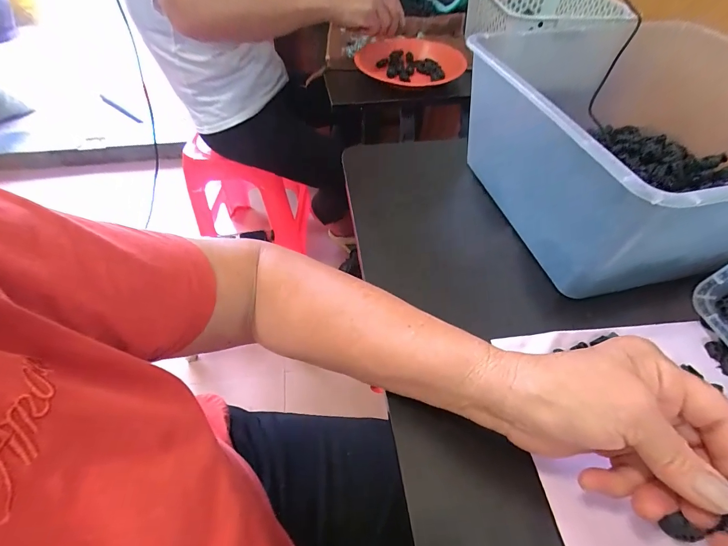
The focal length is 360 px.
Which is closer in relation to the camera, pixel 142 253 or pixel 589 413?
pixel 589 413

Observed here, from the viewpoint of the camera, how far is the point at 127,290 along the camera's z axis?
0.669 feet

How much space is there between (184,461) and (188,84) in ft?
2.807

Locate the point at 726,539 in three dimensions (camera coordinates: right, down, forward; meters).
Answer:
(0.188, 0.138, 0.187)

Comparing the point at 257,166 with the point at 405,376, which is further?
the point at 257,166

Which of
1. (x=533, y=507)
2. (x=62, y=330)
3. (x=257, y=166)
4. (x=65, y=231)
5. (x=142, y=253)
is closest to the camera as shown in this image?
(x=62, y=330)

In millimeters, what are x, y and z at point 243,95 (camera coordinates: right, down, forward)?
(-299, -441, 893)

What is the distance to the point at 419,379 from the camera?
23.9 cm

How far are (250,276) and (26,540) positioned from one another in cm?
18.2

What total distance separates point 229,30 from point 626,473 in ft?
2.399

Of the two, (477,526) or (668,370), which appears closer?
(668,370)

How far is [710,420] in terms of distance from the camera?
0.188 metres

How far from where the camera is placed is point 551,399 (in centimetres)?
19.3

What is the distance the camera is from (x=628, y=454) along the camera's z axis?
21.5 centimetres

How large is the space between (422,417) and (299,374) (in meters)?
0.843

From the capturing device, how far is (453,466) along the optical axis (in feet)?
0.945

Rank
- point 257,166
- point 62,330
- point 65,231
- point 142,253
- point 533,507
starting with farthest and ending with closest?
1. point 257,166
2. point 533,507
3. point 142,253
4. point 65,231
5. point 62,330

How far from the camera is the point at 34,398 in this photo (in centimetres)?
15.1

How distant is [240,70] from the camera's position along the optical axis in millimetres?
857

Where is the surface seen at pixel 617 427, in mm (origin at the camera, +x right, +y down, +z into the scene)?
(127, 78, 180)

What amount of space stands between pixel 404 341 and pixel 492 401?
6.5cm

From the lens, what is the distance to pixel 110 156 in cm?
159.0

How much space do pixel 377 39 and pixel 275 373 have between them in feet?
2.948
